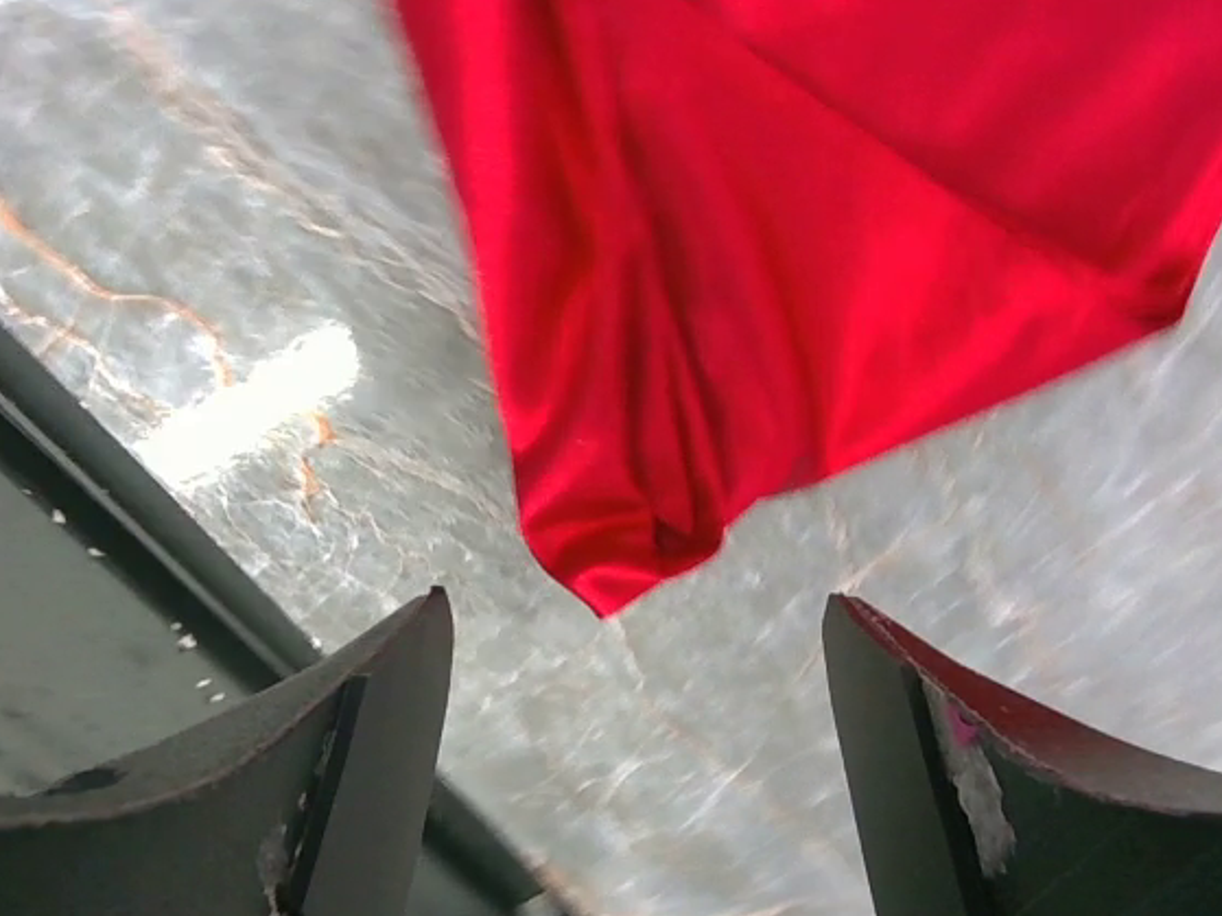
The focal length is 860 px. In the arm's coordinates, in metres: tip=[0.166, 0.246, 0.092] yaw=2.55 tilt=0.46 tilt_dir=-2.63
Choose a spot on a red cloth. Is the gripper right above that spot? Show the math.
Red cloth: pixel (799, 217)
Going straight down, the gripper lands at: (573, 450)
Offset right in the picture ≈ 0.057 m
Offset up in the picture ≈ 0.053 m
Picture right, in the arm's axes = (cos(yaw), sin(yaw)) = (cos(2.55), sin(2.55)) = (-0.830, 0.558)
Picture up, in the arm's axes = (-sin(yaw), cos(yaw)) = (-0.558, -0.830)
Move = offset right × picture right + offset up × picture up = 0.057 × (-0.830, 0.558) + 0.053 × (-0.558, -0.830) = (-0.077, -0.012) m
Goal = tip + move = (0.166, 0.246) + (-0.077, -0.012) = (0.089, 0.234) m
Distance to move = √((-0.077)² + (-0.012)²) = 0.078 m
Lined up (within 0.02 m)? 0.078 ≥ 0.02, so no
